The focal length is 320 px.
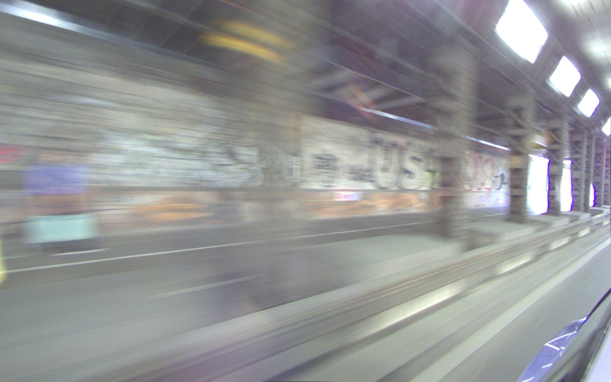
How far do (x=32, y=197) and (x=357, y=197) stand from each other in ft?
32.8

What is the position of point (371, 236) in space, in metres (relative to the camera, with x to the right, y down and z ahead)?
(1.75, 1.17, 7.91)

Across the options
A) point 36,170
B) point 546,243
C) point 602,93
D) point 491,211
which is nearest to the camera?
point 36,170

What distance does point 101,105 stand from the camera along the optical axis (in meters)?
7.02

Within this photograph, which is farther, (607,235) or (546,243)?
(607,235)

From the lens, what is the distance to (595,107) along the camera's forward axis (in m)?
10.7

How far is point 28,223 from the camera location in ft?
16.6

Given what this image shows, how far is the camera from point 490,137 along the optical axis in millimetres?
20660

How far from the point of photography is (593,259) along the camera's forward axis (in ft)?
23.0

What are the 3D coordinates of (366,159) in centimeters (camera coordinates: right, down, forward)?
(272, -110, 1320)

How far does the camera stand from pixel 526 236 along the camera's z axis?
5620 millimetres

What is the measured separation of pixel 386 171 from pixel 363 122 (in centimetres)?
253

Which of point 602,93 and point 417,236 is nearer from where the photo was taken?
point 417,236

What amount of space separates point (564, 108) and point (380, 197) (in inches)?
265

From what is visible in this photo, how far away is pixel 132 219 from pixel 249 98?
610 centimetres

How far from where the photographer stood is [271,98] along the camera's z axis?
98.5 inches

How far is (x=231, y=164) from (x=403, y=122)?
9100 millimetres

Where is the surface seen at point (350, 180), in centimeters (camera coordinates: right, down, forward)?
(196, -26, 1259)

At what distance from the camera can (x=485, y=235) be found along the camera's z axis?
5321 millimetres

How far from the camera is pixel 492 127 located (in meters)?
17.3

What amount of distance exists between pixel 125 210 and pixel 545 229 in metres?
9.18

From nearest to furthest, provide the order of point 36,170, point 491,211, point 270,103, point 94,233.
point 270,103 < point 36,170 < point 94,233 < point 491,211
